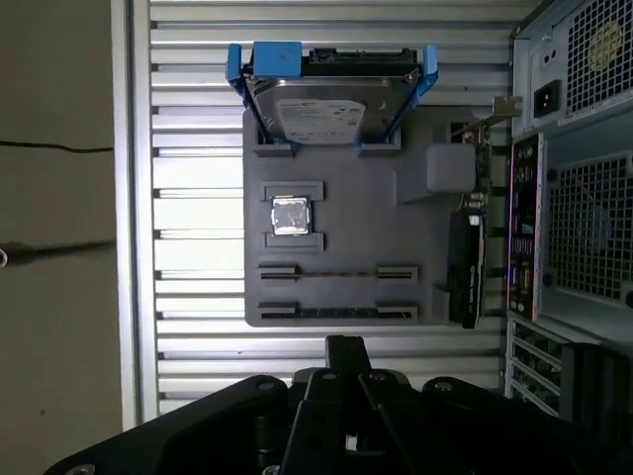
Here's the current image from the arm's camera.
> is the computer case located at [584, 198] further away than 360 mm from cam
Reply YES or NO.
NO.
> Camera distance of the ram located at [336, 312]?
370 mm.
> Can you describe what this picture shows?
A gripper is above a grey holder of computer parts on a slatted metal surface, with an open computer case on the right.
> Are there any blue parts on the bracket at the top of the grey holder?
Yes, it has blue parts.
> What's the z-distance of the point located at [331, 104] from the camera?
253 mm.
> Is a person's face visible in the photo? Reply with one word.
No
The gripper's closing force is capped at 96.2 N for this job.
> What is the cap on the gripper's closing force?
96.2 N
